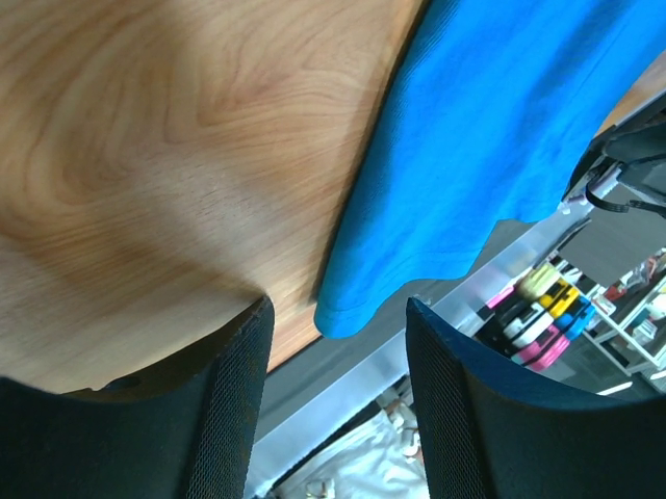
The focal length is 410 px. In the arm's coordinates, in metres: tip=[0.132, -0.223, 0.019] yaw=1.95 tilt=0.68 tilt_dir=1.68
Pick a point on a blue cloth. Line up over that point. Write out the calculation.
Blue cloth: pixel (505, 87)
Where the gripper would land: (308, 274)
Offset right in the picture: about 0.082 m
Offset up in the picture: about 0.050 m
Picture right, in the arm's axes = (cos(yaw), sin(yaw)) = (cos(1.95), sin(1.95)) = (-0.370, 0.929)
Picture up, in the arm's axes = (-sin(yaw), cos(yaw)) = (-0.929, -0.370)
Move = offset right * picture right + offset up * picture up = 0.082 * (-0.370, 0.929) + 0.050 * (-0.929, -0.370) = (-0.077, 0.058) m
Goal = tip + move = (0.132, -0.223) + (-0.077, 0.058) = (0.055, -0.165) m
Distance to move = sqrt((-0.077)^2 + 0.058^2) = 0.096 m
Lined up before the move (within 0.02 m)? 0.096 >= 0.02, so no
